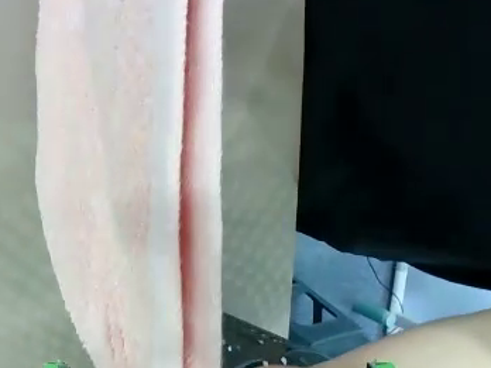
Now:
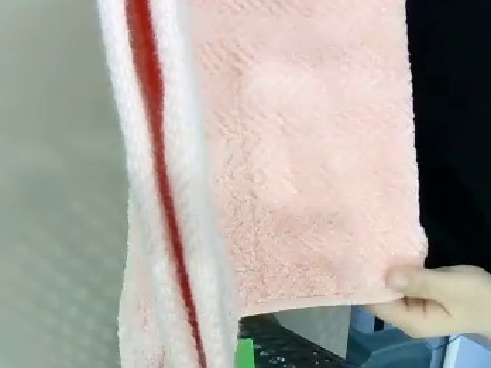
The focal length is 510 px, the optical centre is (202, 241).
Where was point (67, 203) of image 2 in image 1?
[20, 200]
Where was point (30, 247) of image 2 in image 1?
out of view
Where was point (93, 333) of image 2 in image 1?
[47, 325]
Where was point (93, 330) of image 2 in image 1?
[47, 322]
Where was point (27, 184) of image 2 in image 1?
out of view
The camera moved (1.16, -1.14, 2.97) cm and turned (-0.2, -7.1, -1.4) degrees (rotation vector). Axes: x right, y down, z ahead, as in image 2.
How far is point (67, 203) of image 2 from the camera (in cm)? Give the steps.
Same point in image 1: (20, 200)
Lens distortion: too large to triangulate
Depth by eye ~ 50.2 cm
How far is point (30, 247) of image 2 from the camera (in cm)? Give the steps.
Same point in image 1: out of view, so can't triangulate
Depth by eye ~ 50.0 cm
